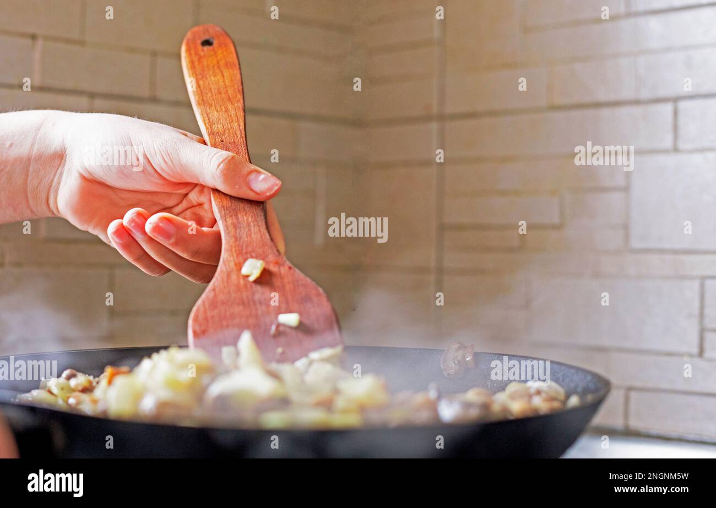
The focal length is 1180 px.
What's the depth to the wooden spatula near [244, 228]?
28.5 in
